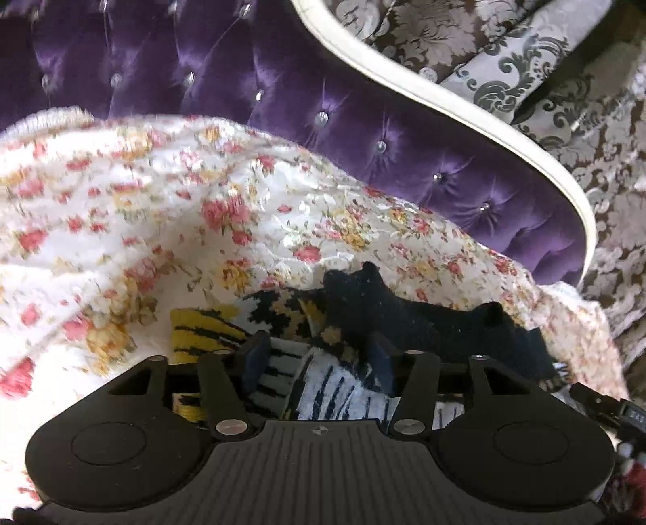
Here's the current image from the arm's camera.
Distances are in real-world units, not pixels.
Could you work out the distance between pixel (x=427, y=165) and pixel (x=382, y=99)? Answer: That's roughly 112 mm.
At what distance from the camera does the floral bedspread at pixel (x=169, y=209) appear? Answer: The depth is 200 mm.
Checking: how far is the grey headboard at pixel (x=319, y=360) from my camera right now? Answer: I can't tell, because I don't see any grey headboard.
